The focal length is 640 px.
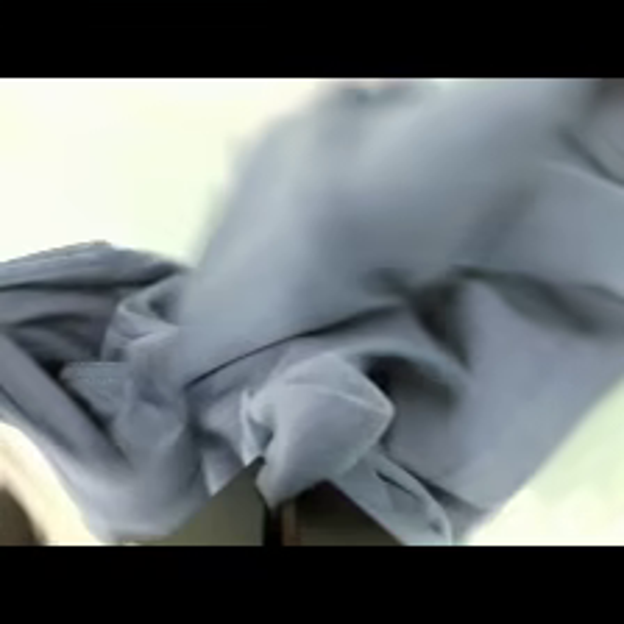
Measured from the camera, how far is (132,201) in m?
0.396

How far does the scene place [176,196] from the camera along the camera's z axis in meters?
0.365

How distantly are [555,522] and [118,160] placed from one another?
31.2 cm

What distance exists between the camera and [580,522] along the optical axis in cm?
24.4

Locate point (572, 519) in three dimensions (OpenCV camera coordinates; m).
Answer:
(0.116, 0.066, 0.246)

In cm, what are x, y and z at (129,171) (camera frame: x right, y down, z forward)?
(-8.7, -10.8, 39.1)

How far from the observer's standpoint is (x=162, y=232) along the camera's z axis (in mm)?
381

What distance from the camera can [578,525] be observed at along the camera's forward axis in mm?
245

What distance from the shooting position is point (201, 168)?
1.132 ft

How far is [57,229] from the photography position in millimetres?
461

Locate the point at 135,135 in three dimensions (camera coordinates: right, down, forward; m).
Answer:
(-0.081, -0.126, 0.380)

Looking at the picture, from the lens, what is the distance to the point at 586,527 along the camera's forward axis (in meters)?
0.242

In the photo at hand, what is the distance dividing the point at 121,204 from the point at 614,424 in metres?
0.304

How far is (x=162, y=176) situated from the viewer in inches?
14.61
